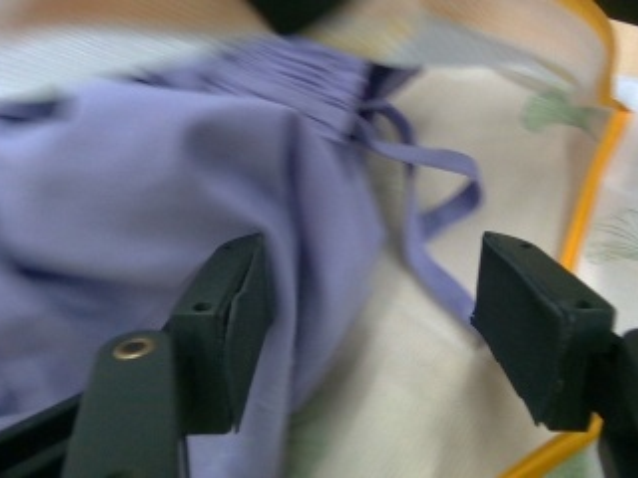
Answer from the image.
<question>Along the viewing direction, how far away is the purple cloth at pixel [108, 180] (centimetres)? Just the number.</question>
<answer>9.2</answer>
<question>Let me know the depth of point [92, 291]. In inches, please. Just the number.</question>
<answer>4.1</answer>
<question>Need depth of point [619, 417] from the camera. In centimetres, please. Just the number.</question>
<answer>6.4</answer>
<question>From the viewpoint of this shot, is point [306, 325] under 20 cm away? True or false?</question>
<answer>True.</answer>
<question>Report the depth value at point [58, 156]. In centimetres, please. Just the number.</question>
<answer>9.2</answer>
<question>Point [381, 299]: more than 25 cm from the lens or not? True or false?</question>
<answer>False.</answer>
